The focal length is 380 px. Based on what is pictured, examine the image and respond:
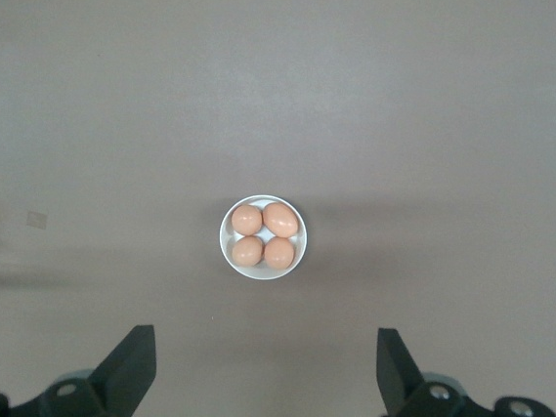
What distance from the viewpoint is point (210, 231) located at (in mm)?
574

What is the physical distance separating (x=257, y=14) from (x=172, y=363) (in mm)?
545

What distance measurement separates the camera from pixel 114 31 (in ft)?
1.745

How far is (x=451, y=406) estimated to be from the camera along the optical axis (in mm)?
97

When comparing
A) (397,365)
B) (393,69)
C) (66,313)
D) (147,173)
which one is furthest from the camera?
(66,313)

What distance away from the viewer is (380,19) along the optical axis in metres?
0.509

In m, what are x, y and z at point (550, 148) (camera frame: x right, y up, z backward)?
(0.397, 0.087, -0.527)

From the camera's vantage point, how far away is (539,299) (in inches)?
22.27

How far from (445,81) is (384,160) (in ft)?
0.456

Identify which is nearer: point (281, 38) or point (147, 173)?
point (281, 38)

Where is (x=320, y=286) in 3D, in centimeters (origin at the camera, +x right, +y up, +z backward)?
(6.5, -11.9, -58.0)

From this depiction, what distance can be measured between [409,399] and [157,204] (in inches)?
20.35

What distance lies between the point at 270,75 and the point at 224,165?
0.473 ft

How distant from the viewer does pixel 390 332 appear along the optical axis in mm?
141

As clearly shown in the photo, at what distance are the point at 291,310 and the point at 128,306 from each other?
254 mm

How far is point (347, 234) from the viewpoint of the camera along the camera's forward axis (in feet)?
1.851

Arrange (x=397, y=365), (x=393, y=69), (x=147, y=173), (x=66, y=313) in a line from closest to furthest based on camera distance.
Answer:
1. (x=397, y=365)
2. (x=393, y=69)
3. (x=147, y=173)
4. (x=66, y=313)

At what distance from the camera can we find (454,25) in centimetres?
50.5

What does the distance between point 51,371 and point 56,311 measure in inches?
4.13

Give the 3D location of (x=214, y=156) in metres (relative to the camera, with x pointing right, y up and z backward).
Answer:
(-0.092, 0.076, -0.554)

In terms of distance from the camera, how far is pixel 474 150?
0.533 metres

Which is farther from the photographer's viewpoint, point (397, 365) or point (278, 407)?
point (278, 407)
